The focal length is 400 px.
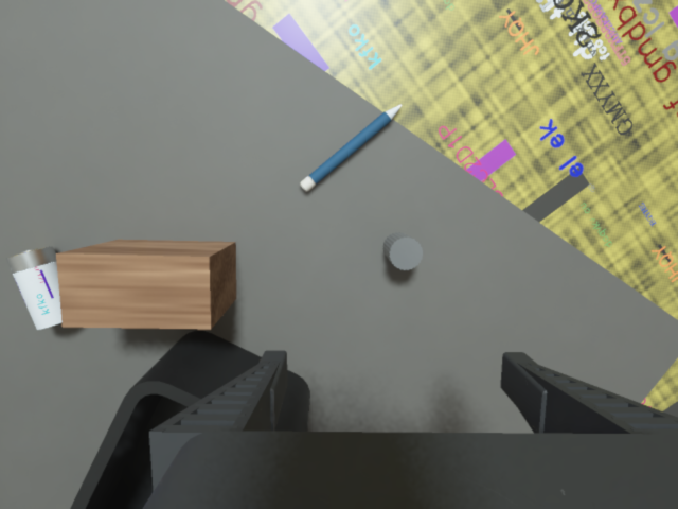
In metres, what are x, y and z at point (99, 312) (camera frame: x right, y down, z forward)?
(-0.132, 0.032, 0.219)

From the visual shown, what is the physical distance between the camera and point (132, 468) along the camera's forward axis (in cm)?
30.2

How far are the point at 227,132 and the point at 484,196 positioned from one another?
183 mm

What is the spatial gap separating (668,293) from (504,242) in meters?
0.132

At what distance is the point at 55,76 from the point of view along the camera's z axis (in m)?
0.260

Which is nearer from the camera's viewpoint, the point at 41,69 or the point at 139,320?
the point at 139,320

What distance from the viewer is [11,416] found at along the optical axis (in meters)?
0.295

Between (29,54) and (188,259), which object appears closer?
(188,259)

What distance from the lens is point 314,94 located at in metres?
0.266

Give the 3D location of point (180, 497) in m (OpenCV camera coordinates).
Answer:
(-0.025, 0.039, 0.064)

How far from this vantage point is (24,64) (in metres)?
0.258

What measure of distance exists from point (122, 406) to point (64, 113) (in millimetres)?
193

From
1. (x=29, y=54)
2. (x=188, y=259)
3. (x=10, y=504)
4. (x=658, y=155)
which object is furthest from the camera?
(x=10, y=504)

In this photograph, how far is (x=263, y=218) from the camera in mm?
278

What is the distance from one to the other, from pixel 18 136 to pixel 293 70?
0.188 m

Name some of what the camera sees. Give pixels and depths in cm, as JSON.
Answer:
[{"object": "pen", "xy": [349, 148], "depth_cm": 26.5}, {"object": "battery", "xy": [38, 284], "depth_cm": 25.6}, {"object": "cap", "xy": [403, 250], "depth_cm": 25.4}, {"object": "block", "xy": [147, 284], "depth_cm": 21.8}]

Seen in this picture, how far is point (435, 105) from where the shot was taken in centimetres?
27.0

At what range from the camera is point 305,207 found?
0.911 feet
